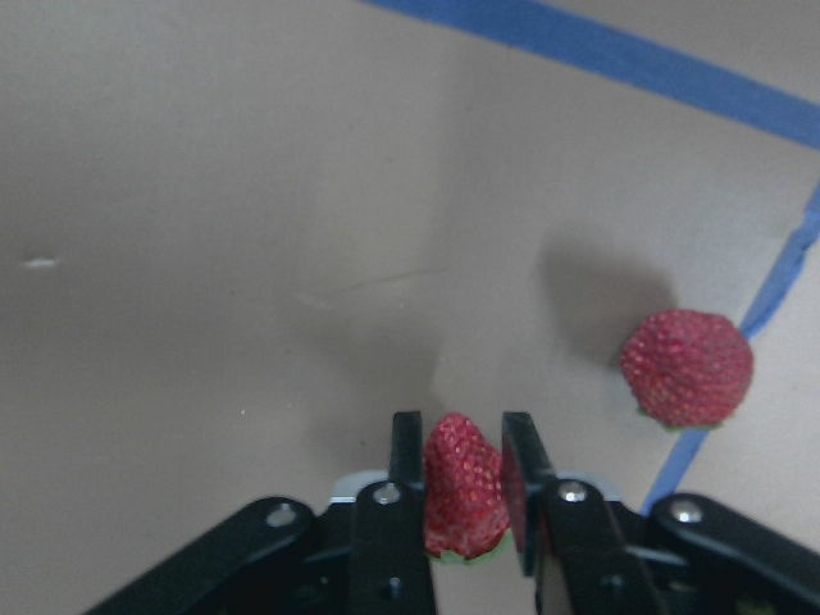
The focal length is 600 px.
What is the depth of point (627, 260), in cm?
16.0
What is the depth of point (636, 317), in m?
0.168
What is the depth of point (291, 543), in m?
0.102
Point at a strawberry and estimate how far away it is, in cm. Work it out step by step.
Location: (687, 364)
Edge pixels: (686, 310), (686, 427)
Size in the image = 427 - 310 = 117 px
Real size ≈ 3.0 cm
Distance = focal length * real size / size in the image = 600 * 3.0 / 117 = 15.4 cm
